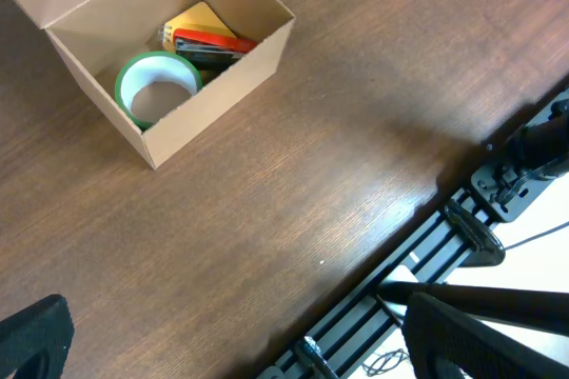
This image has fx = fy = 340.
1. From which side of the photo should a sideways-moving cover start so that the black rail seen at [432, 262] stays visible longer than the roll seen at [157, 88], right or left?
[A] left
[B] right
[A]
2. Which of the two gets the larger horizontal pixel coordinate, the roll seen at [157, 88] or the black rail seen at [432, 262]?
[A] the black rail
[B] the roll
[A]
